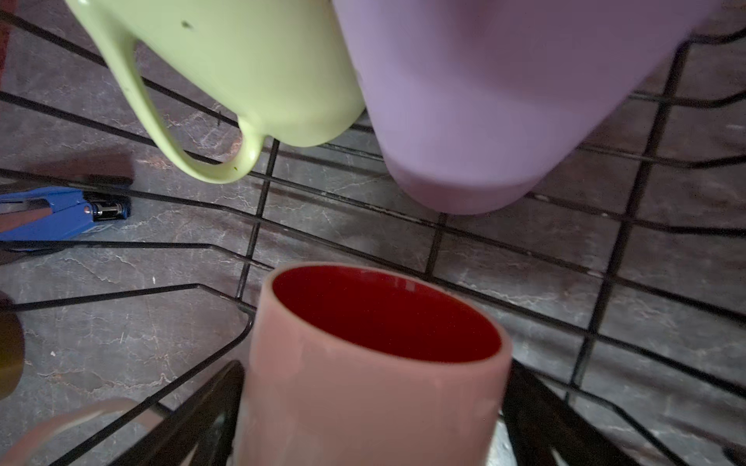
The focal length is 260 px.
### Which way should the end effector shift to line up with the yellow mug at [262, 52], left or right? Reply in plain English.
Relative to my fingers, the yellow mug at [262, 52] is on my left.

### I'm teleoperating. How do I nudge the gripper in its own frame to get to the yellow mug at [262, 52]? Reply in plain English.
Using the gripper's own axes, the move from the fingertips to the yellow mug at [262, 52] is 33 millimetres left, 96 millimetres up and 38 millimetres forward.

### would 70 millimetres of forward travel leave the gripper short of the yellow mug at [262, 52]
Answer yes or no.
no

